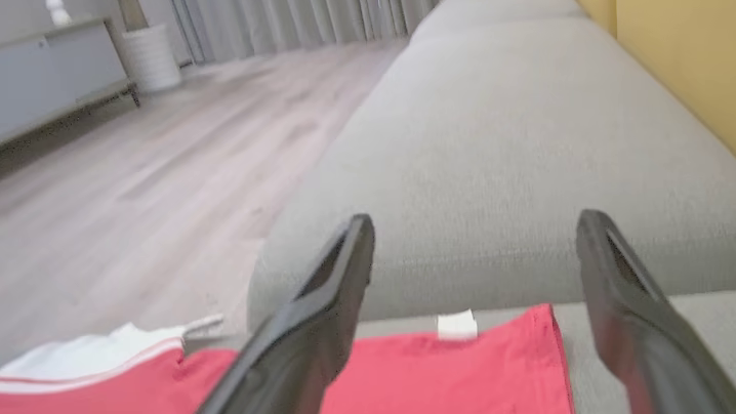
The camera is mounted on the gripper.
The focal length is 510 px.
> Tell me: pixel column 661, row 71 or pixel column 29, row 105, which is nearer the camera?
Pixel column 661, row 71.
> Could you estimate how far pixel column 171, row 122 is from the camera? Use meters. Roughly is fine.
2.6 m.
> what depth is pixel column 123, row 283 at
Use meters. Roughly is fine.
1.3 m.
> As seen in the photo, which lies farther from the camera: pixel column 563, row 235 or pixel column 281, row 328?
Pixel column 563, row 235.
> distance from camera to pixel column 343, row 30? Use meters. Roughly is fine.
3.6 m.
